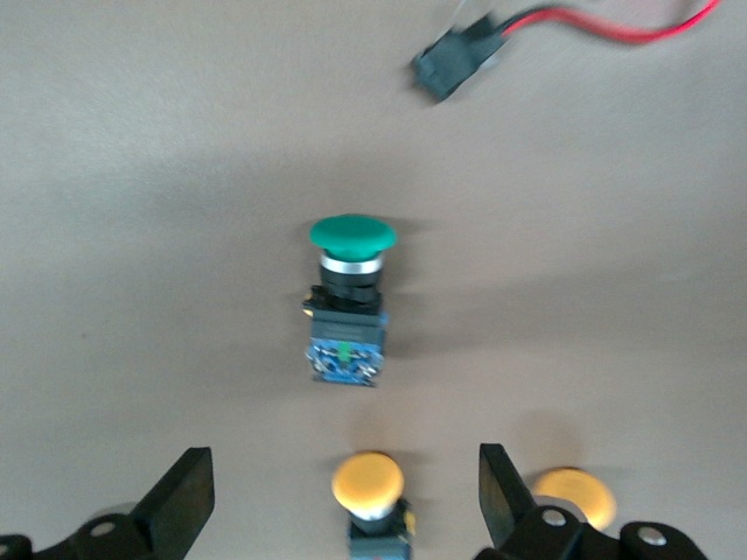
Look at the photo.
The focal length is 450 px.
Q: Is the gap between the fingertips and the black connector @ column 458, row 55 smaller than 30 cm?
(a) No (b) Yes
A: b
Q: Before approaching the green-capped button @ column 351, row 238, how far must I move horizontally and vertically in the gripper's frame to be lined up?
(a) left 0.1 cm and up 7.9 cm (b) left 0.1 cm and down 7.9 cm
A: a
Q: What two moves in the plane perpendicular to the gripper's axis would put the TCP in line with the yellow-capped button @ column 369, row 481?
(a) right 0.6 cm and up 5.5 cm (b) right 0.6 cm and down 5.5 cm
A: b
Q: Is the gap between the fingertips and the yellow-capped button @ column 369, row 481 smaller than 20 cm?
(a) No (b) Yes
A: b
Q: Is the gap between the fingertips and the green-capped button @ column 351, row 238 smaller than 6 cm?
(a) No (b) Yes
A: a
